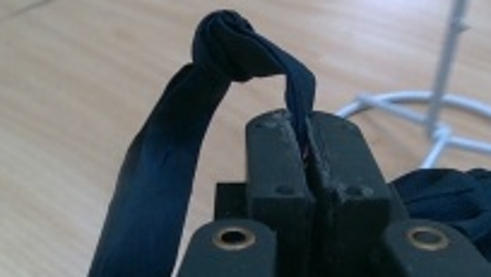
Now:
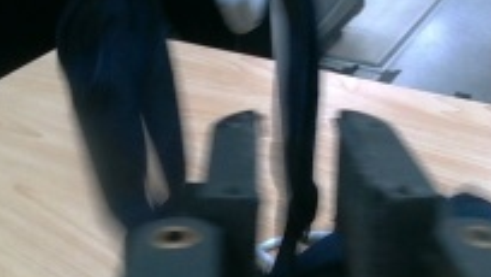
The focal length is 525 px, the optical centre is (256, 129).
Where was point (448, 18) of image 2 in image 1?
out of view
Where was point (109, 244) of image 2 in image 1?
hidden
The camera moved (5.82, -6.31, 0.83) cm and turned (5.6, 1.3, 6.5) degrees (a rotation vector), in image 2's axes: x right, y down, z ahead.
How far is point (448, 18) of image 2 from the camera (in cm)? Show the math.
In image 1: out of view, so can't triangulate
Estimated depth ≈ 200.7 cm
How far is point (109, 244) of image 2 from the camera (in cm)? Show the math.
In image 1: hidden, so can't triangulate
Estimated depth ≈ 32.8 cm
